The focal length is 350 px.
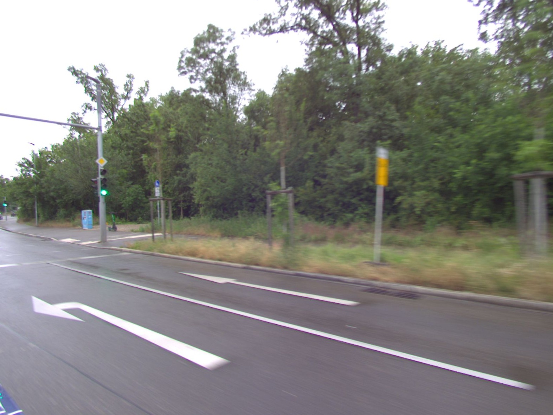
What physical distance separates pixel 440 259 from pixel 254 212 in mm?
13998

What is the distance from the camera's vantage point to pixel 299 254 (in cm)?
858

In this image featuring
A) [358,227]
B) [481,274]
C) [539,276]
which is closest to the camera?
[539,276]

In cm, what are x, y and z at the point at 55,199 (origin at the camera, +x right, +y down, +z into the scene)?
(-2139, -77, 3314)

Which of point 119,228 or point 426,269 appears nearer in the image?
point 426,269

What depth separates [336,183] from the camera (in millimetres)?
17126

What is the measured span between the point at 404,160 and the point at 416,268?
338 inches

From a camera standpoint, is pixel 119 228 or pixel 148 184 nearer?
pixel 119 228

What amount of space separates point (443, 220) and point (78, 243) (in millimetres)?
17073

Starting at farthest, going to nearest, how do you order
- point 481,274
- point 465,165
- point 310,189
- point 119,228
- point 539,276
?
point 119,228 → point 310,189 → point 465,165 → point 481,274 → point 539,276

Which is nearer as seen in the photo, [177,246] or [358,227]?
[177,246]

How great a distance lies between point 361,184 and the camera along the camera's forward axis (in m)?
15.9

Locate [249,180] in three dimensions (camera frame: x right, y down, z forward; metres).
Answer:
(-1.40, -1.35, 18.35)

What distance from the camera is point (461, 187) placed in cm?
1333

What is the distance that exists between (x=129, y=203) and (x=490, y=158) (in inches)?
1170

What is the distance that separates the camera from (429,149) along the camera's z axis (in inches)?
549

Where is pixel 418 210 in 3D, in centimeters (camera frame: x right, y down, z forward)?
(552, 9, 1385)

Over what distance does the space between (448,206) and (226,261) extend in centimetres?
883

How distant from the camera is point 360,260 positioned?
337 inches

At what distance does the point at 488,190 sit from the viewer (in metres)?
13.0

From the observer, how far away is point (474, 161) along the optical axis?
1201cm

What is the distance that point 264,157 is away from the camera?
784 inches

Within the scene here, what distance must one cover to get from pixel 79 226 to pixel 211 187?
1572 cm
